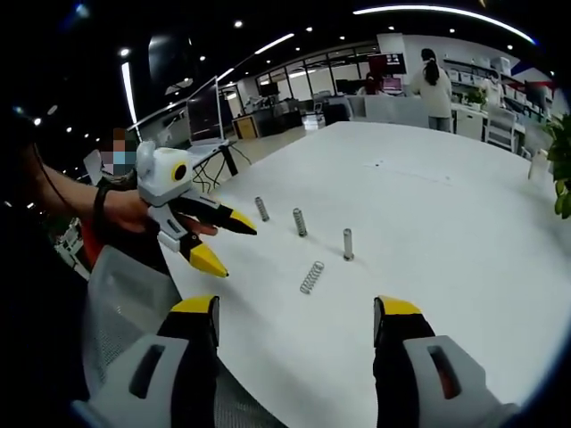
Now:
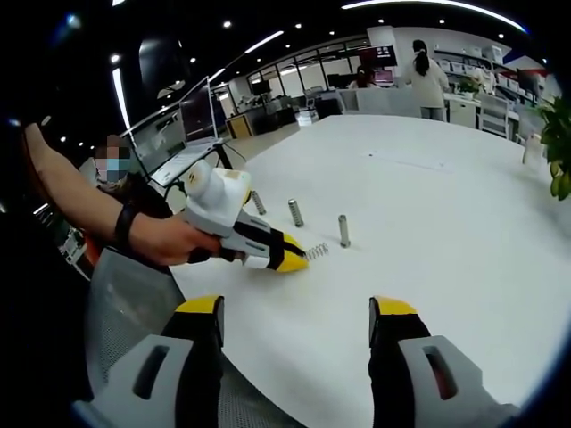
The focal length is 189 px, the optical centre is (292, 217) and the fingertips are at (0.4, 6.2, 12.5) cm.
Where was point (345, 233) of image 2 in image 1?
[349, 246]
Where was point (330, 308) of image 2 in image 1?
[332, 321]
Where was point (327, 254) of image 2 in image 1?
[330, 266]
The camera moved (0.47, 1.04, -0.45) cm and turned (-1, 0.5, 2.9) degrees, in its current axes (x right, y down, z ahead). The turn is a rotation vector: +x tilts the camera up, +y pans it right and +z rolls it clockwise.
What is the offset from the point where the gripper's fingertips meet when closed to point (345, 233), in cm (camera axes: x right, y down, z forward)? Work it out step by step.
In image 1: (349, 246)
Lens distortion: small
Without the rotation = (349, 246) rotated by (1, -0.5, -2.9) degrees = (348, 240)
Shift in y = 240 - 233 = 7 px, too small to triangulate
Estimated depth ≈ 27.3 cm
Right of the camera = (x - centre x) · depth / focal length = (345 - 292) · 27.3 / 189 = 7.7 cm
Down from the camera = (y - centre y) · depth / focal length = (233 - 217) · 27.3 / 189 = 2.3 cm
Offset = (right, down, depth) - fingertips = (7.7, 2.3, 27.3) - (0.4, 6.2, 12.5) = (7.3, -3.9, 14.8) cm
Between the fingers? no
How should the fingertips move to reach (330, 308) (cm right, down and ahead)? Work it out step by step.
In image 1: (332, 321)
Lens distortion: too large to triangulate
Estimated depth ≈ 22.1 cm
Right of the camera ≈ 4.9 cm
Down from the camera ≈ 11.7 cm
Offset = (right, down, depth) - fingertips = (4.9, 11.7, 22.1) - (0.4, 6.2, 12.5) = (4.5, 5.5, 9.6) cm
Between the fingers? no
